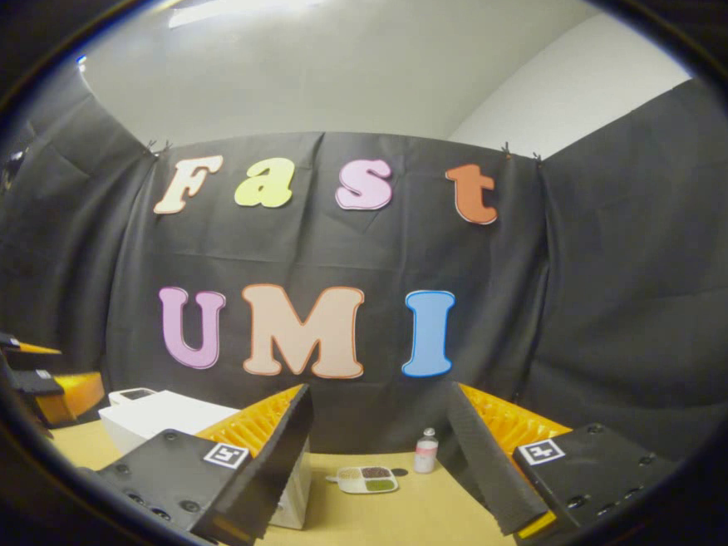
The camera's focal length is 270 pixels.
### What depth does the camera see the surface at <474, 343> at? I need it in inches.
31.4

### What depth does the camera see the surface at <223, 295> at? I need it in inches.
29.8

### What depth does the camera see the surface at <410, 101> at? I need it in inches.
75.5

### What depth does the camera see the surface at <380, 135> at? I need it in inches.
38.1

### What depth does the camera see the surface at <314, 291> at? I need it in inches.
31.7

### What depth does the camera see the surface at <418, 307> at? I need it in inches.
32.2

